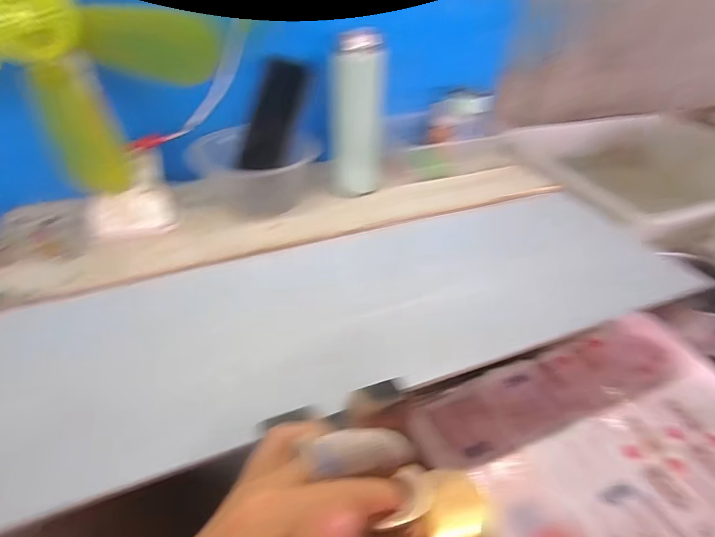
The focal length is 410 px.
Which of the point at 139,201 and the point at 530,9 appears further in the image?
the point at 530,9

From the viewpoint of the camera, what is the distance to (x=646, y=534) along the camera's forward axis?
38.0 cm

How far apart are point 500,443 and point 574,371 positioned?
15.7cm

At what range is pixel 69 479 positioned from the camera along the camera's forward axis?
0.388 m

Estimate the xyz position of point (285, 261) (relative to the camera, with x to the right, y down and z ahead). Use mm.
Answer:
(-108, -11, 607)

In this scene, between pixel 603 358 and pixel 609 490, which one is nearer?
pixel 609 490

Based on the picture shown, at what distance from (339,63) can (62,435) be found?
51.2 cm

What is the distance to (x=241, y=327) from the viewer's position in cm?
56.8

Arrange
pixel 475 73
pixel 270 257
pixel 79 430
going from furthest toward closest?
pixel 475 73
pixel 270 257
pixel 79 430

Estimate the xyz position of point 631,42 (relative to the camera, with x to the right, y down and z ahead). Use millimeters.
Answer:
(612, -504, 912)

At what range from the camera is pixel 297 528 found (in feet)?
0.539

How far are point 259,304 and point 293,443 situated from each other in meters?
0.395

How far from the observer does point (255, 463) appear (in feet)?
0.682

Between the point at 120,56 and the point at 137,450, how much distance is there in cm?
45.1

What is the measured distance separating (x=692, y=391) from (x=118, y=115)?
0.774m

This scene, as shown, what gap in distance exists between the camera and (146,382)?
1.527ft

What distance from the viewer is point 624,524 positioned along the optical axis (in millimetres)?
386

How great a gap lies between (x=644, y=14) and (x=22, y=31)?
109.0 centimetres

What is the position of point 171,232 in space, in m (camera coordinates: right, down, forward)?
(-0.231, -0.045, 0.508)

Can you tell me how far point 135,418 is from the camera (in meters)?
0.451

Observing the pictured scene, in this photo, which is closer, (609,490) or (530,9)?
(609,490)

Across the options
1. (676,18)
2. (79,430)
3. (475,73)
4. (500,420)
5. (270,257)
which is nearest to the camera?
(79,430)

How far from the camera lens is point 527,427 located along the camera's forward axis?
464mm
